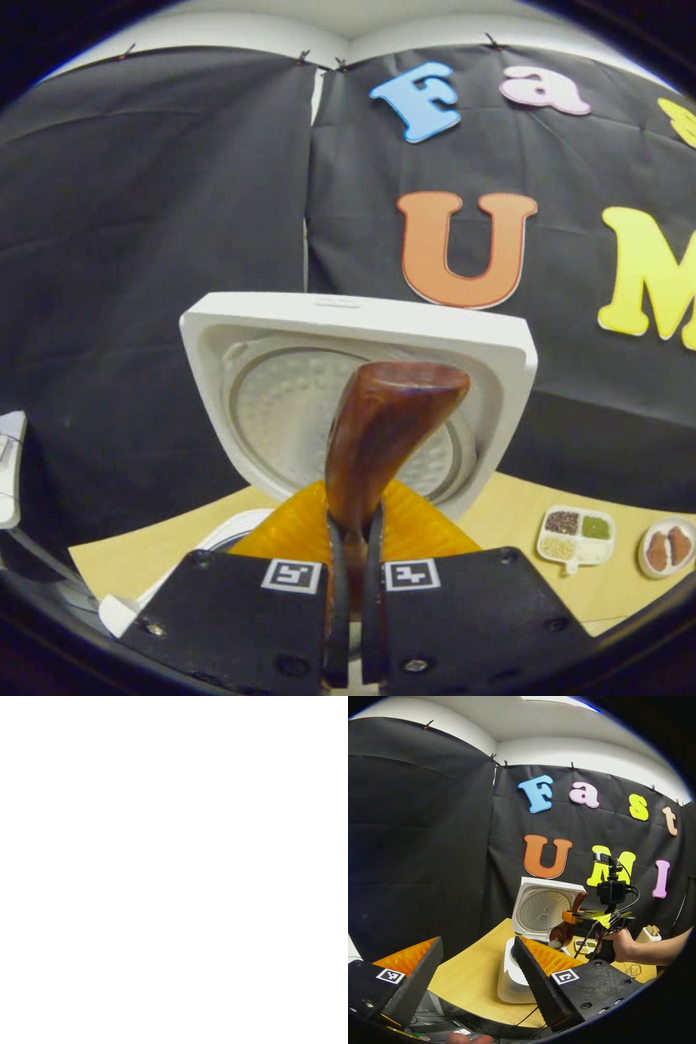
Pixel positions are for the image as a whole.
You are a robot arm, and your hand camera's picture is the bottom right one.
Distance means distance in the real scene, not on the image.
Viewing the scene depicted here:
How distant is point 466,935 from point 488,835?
831 mm

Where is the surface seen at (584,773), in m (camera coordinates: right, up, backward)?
(0.528, 0.789, -0.870)

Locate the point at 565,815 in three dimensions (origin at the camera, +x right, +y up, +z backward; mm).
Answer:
(302, 393, -938)

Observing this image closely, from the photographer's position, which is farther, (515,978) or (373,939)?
(373,939)

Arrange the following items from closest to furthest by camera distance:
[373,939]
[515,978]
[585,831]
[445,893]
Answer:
[515,978] < [373,939] < [445,893] < [585,831]

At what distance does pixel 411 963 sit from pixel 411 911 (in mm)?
739

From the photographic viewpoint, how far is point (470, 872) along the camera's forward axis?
0.924 m

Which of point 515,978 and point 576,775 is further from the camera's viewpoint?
point 576,775

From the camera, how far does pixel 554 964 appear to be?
9.4cm

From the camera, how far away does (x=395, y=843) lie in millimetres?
488

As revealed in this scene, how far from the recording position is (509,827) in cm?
100.0

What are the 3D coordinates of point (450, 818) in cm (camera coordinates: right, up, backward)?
(-37.5, 32.2, -73.0)

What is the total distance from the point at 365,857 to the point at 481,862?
71.3 cm

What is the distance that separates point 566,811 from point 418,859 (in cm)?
94.1

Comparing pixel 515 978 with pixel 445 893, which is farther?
pixel 445 893

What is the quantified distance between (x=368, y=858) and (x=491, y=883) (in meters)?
0.775

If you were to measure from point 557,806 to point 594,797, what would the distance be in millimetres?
291

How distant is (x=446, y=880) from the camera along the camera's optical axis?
2.568 ft

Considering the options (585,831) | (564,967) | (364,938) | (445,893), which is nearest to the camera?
(564,967)

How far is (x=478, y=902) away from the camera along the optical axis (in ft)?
3.378

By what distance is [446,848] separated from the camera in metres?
0.747

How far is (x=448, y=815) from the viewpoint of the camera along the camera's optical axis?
71.6 centimetres

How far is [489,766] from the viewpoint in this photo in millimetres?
900
